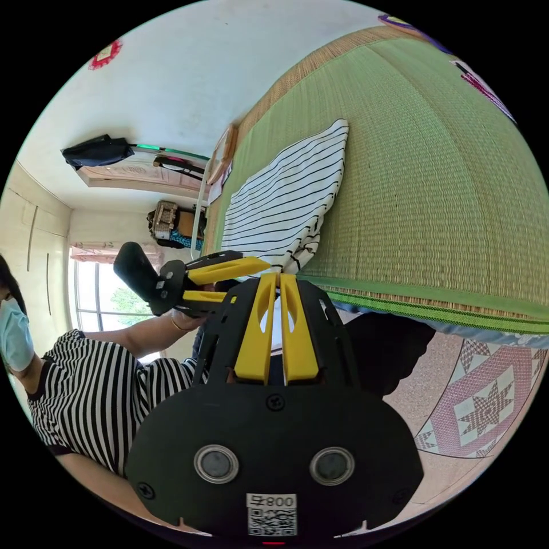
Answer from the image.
pixel <284, 191> distance from viewpoint (cm)	35.5
depth at pixel <185, 215> (cm)	215.8
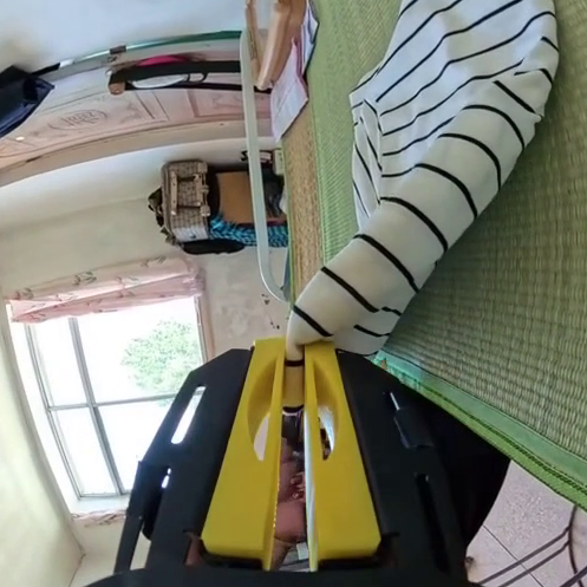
pixel <33, 561> distance from viewpoint (cm)	197.2
depth at pixel <456, 278> (cm)	24.8
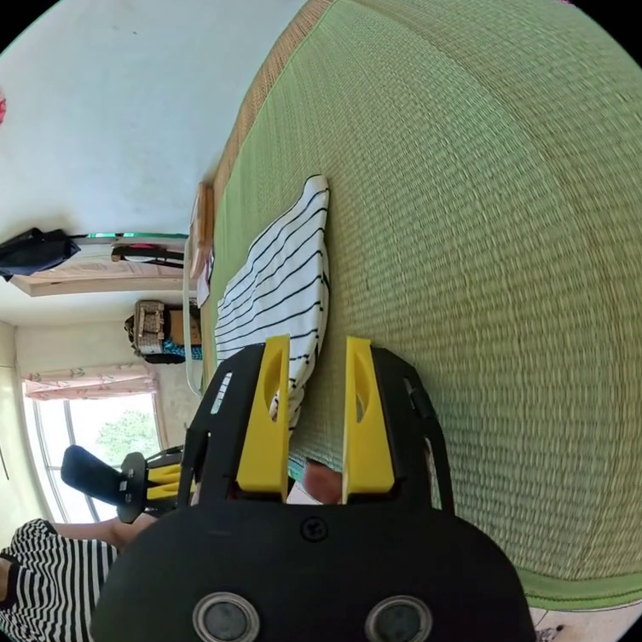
pixel <147, 382> distance from viewpoint (cm)	239.6
depth at pixel <468, 167> (cm)	11.5
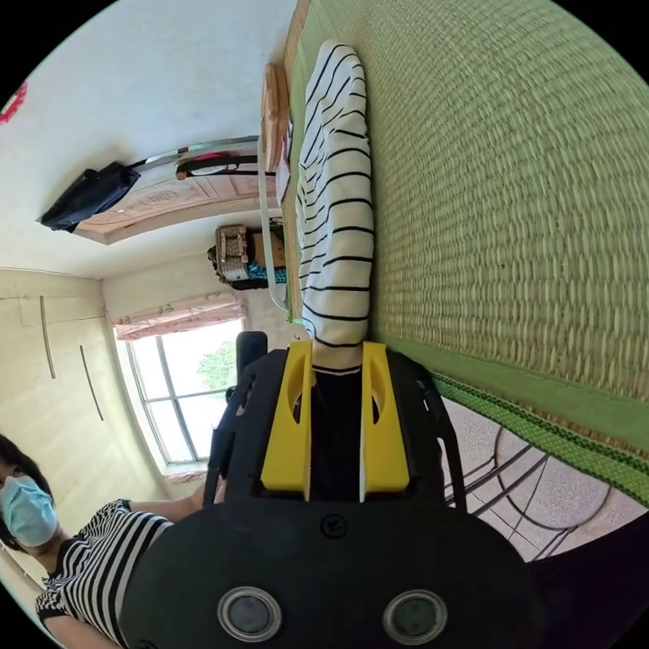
pixel <248, 226> distance from viewpoint (cm)	221.6
depth at pixel <282, 149> (cm)	68.9
